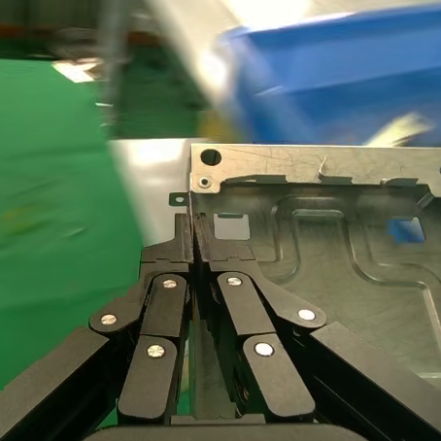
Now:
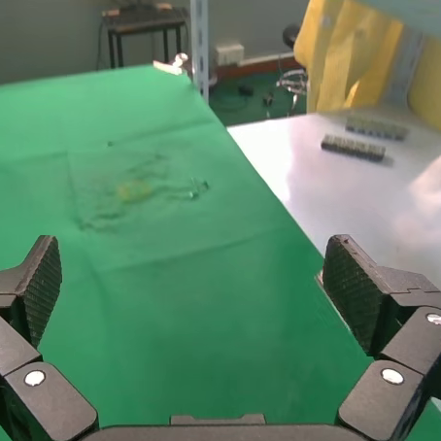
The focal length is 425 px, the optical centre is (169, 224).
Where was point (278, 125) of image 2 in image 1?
[172, 146]
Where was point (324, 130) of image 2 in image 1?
hidden
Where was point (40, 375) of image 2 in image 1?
on the gripper
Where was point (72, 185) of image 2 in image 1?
out of view
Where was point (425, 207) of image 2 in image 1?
hidden
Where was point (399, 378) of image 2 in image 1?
on the gripper
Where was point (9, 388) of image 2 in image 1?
on the gripper
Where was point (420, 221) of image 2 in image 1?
hidden
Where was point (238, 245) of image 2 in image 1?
[110, 291]
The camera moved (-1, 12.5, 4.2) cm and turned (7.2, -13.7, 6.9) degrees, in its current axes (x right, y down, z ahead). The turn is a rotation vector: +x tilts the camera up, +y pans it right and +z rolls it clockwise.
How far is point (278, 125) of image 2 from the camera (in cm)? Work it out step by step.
In image 1: (172, 146)
Lens distortion: small
Corrected for the turn = (172, 146) rotated by (-7.2, 13.7, -6.9) degrees = (268, 193)
Parallax in y = 193 − 125 = 68 px
Pixels from centre = 193 − 224 = -31 px
Depth = (focal length × move down − pixels from centre × move ahead) / parallax = (425 × 12.5 − (-31) × 4.2) / 68 = (5312.5 − (-130.2)) / 68 = 5442.7 / 68 = 80.0 cm
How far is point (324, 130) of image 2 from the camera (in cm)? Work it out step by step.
In image 1: hidden, so can't triangulate
Depth by eye ≈ 78.5 cm
